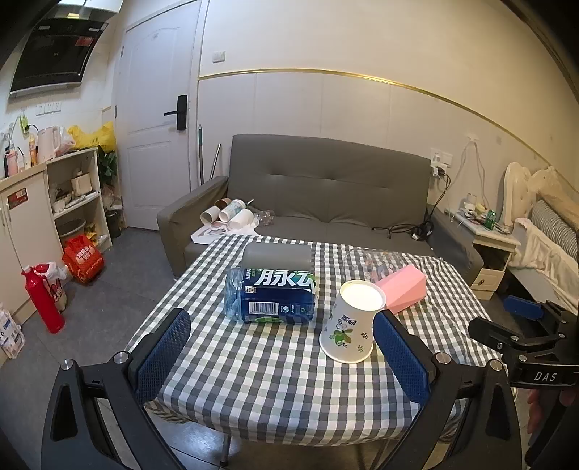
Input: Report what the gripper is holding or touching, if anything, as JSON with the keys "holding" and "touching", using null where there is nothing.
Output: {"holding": null, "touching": null}
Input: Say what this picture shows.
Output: A robot's black gripper fingers reach toward a table with a checked cloth and several objects on it, in a room with a grey sofa.
Input: What is the true 3D distance from the spot at pixel <187, 344> to the spot at pixel <401, 224>?
Output: 120.7 centimetres.
Input: Compute the norm of the vector from the checked tablecloth at <253, 365> to the blue bottle at <271, 295>.
Output: 8.6 centimetres.
Input: If you measured from the camera, how much farther would the spot at pixel <415, 195> be than the checked tablecloth at <253, 365>?
Output: 83.5 centimetres.
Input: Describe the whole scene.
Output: A table with a black and white checked cloth stands in the middle of a room, holding a large bottle lying on its side, a white cup-shaped container, a pink object and a grey cylinder. Behind it are a dark grey sofa and a white door, with cluttered shelves on the left and a side table on the right. Black gripper fingers with blue pads show in the foreground, and part of another robot arm is at the right edge.
Input: I'd like the distance from the camera to the blue bottle at <271, 295>.
Output: 25.7 centimetres.
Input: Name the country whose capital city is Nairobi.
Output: Nairobi is the capital of Kenya.
